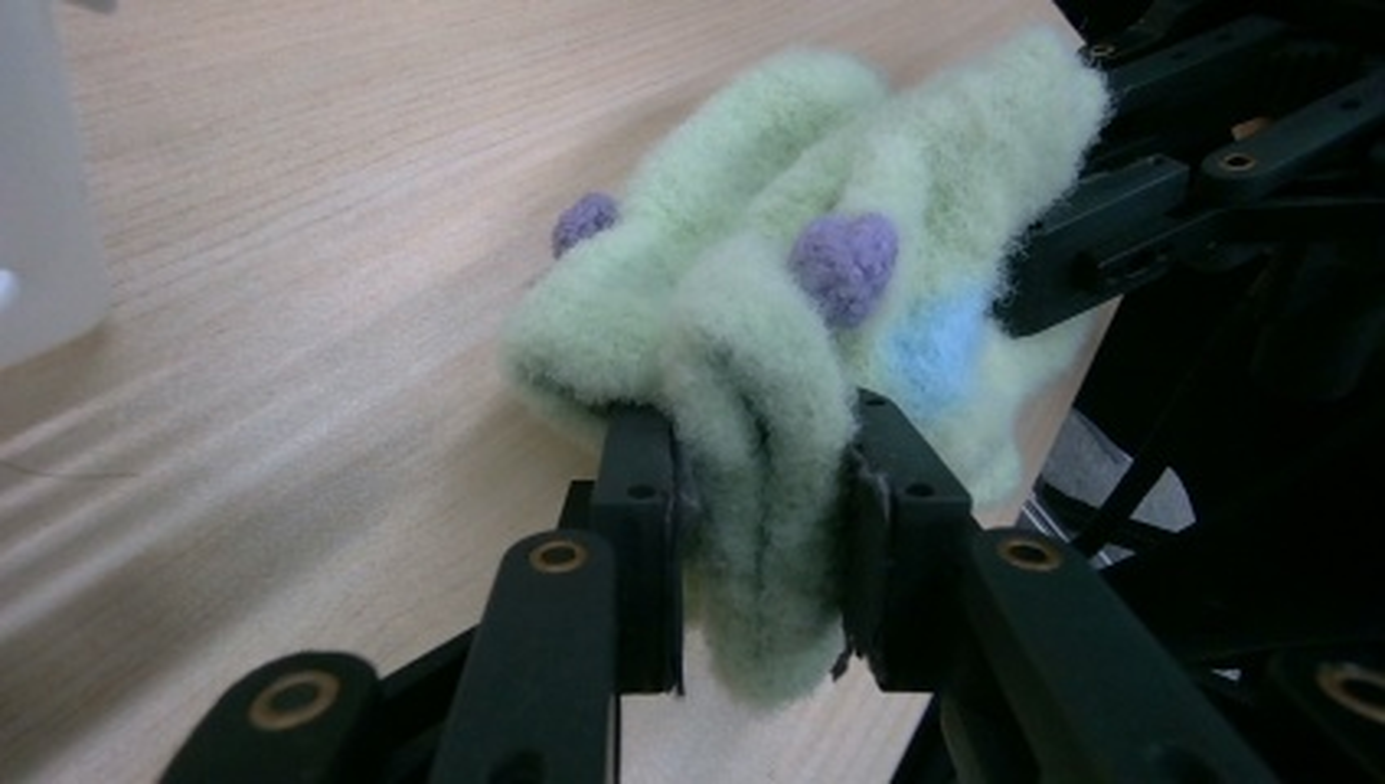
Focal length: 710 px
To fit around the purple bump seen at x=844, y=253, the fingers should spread 1.3 centimetres.
